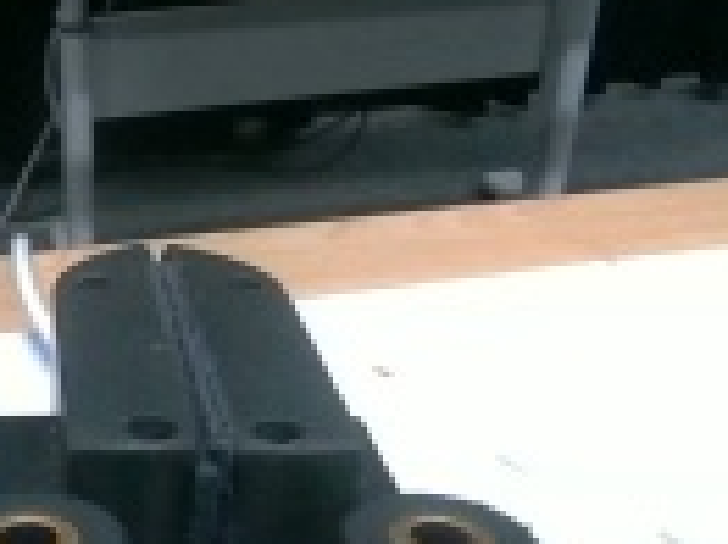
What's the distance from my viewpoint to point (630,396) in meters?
0.415 metres
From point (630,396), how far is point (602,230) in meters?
0.162 metres
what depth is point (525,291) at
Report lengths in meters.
0.476 metres
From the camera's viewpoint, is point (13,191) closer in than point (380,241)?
no
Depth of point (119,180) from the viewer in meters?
2.112 metres
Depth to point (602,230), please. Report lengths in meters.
0.566 metres
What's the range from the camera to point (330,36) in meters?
1.916 metres
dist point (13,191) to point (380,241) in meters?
1.523 metres
